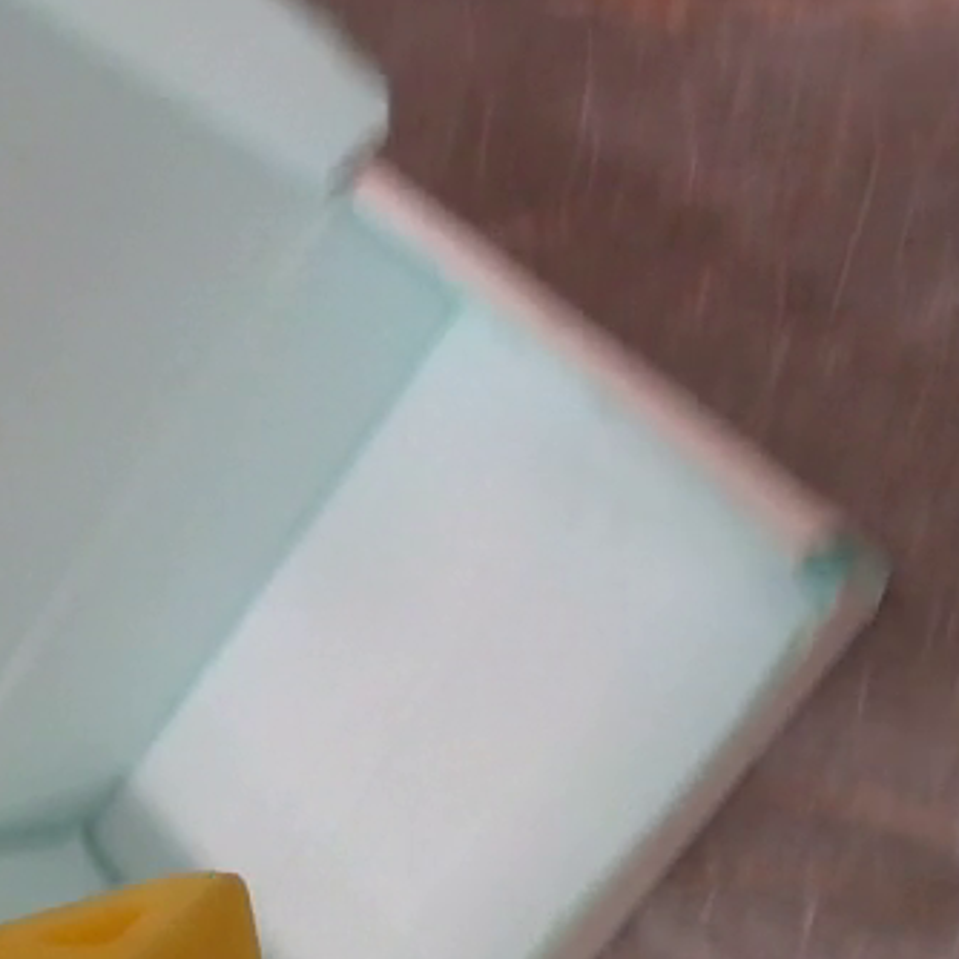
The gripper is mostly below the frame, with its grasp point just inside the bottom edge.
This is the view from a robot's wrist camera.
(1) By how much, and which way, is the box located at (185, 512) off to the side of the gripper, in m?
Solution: In the left-right direction, the box located at (185, 512) is displaced from the claw by 0.083 m left.
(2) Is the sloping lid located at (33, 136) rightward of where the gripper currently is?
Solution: Nope
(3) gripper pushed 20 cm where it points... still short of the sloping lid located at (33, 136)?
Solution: Nope
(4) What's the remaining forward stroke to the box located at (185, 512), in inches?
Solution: To be level with the box located at (185, 512), the gripper must still advance 4.4 in.
